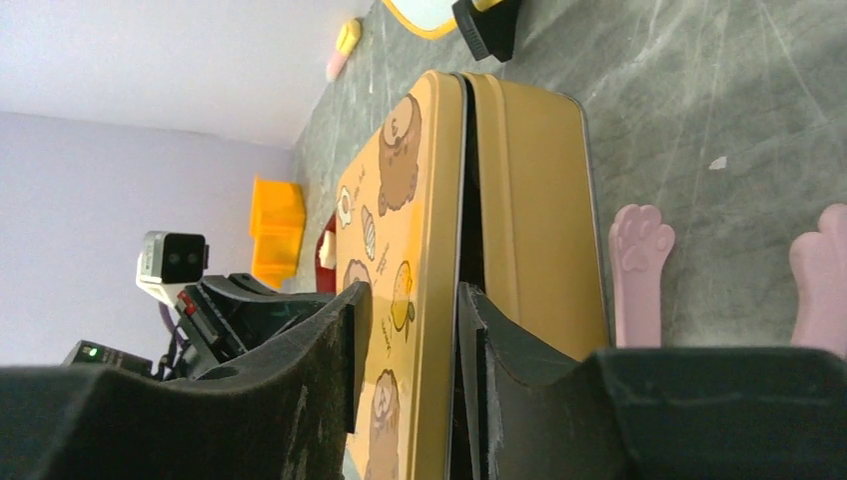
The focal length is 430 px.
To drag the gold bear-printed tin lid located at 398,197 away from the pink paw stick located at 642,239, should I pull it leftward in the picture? yes
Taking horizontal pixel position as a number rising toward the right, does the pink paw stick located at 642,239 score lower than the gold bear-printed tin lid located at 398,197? no
